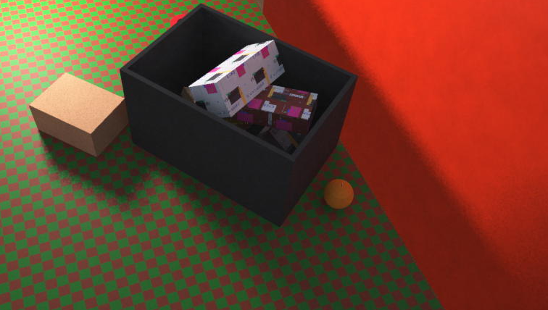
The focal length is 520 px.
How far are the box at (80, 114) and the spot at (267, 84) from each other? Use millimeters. 399
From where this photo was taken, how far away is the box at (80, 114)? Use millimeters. 1089
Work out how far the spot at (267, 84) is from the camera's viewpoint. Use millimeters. 1050
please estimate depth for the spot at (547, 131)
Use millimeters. 1063
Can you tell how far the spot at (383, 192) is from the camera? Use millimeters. 1757
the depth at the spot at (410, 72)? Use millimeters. 1444
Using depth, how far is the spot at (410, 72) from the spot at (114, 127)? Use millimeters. 804
